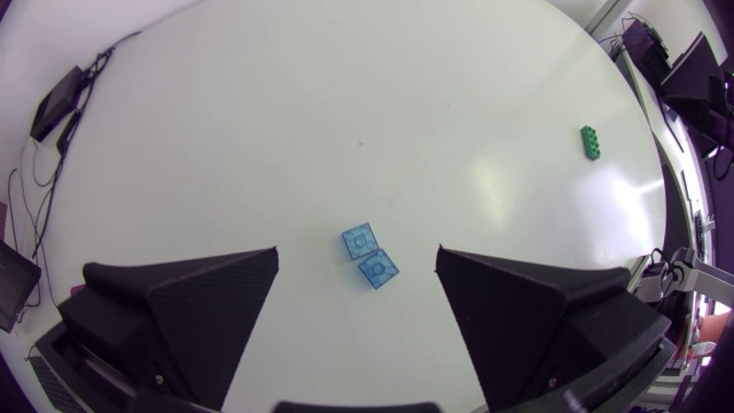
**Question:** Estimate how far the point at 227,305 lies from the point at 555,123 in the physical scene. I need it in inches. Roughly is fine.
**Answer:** Best guess: 21 inches.

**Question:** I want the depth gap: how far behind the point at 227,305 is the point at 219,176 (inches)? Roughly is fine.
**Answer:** 9 inches behind.

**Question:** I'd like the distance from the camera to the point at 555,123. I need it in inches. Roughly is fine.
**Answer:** Estimated at 14 inches.

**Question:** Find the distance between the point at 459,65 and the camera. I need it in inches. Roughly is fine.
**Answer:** Around 15 inches.

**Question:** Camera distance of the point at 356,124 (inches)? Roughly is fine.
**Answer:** I'd say 13 inches.

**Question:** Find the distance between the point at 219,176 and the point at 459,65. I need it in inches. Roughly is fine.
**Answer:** Straight line: 16 inches.

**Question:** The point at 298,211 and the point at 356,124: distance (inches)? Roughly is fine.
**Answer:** It's about 5 inches.

